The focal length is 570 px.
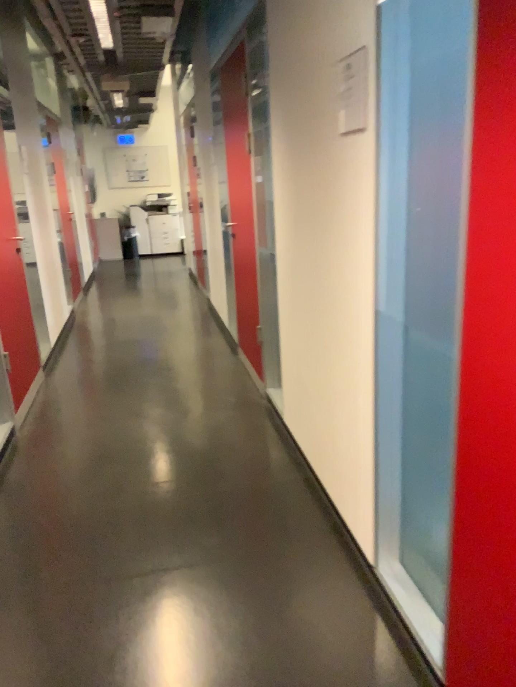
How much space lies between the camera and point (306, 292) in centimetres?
236

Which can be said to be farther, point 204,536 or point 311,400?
point 311,400

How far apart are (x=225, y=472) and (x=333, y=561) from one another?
31.8 inches

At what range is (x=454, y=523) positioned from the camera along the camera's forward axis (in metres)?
1.28

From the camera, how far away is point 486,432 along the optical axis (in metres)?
1.16

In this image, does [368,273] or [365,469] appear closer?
[368,273]

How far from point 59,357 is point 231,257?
5.50 feet

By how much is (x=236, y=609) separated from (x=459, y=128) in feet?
5.22

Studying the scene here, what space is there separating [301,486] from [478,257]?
1.73 meters

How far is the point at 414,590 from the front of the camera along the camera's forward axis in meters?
1.78

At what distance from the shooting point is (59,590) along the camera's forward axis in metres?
2.01

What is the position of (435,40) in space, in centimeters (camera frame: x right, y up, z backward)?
(43, 71, -135)

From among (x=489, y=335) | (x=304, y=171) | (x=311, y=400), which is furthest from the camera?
(x=311, y=400)

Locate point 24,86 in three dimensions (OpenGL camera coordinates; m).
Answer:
(-1.78, 1.92, -4.34)

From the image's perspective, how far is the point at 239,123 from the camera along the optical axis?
3492 millimetres

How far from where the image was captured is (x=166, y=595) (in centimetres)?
195

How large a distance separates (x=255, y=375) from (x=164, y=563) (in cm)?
189

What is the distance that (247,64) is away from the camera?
124 inches

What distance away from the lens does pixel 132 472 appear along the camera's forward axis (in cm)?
280

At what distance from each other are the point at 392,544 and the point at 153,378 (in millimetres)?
2541

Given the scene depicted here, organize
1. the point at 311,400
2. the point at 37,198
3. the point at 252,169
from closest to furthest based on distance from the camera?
the point at 311,400 < the point at 252,169 < the point at 37,198

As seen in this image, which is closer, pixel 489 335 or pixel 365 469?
pixel 489 335

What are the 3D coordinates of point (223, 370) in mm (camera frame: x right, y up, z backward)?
(-252, -256, -4219)
